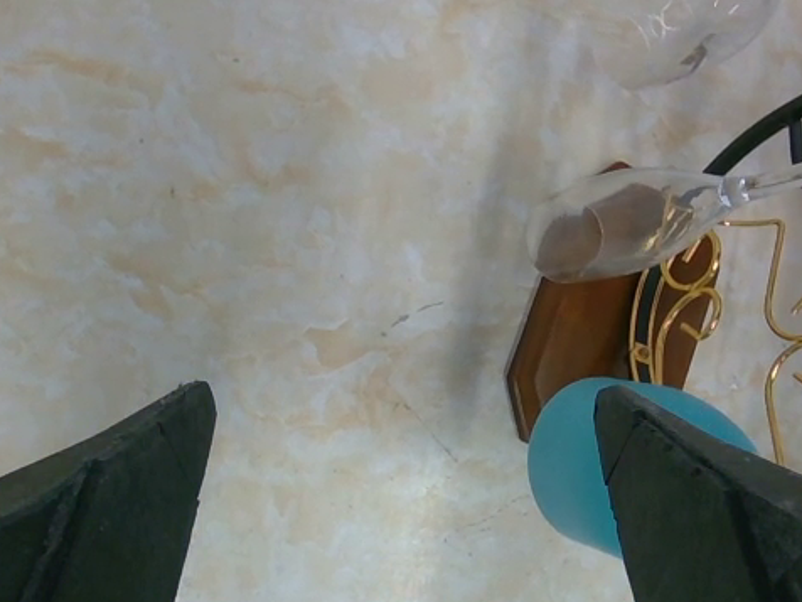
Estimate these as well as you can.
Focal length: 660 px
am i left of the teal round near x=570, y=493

Yes

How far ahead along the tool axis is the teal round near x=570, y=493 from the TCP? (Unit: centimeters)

4.9

